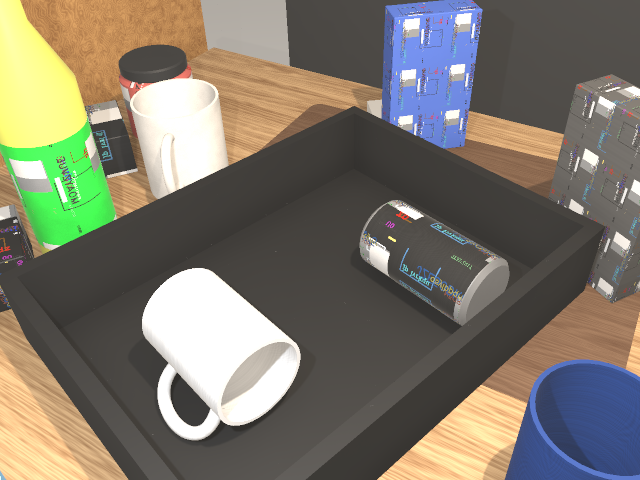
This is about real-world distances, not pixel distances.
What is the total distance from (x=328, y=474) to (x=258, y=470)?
84 mm

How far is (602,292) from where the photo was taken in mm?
571

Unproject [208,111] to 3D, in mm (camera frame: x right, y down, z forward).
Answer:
(-114, -131, 647)

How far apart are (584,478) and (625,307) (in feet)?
0.896

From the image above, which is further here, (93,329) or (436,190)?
(436,190)

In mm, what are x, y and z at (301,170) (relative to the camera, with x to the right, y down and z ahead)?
(-20, -74, 677)

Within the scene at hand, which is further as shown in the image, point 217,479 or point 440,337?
point 440,337

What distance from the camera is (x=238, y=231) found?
65.5 centimetres

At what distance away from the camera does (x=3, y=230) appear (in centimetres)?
58.5

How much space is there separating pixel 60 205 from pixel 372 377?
305mm

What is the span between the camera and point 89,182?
1.830 feet

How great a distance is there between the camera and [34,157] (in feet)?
1.698

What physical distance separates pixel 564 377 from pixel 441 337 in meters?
0.156

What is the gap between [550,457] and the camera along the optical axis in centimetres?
34.2

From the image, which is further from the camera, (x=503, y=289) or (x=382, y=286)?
(x=382, y=286)

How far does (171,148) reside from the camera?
65.1cm

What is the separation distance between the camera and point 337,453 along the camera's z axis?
0.377 metres
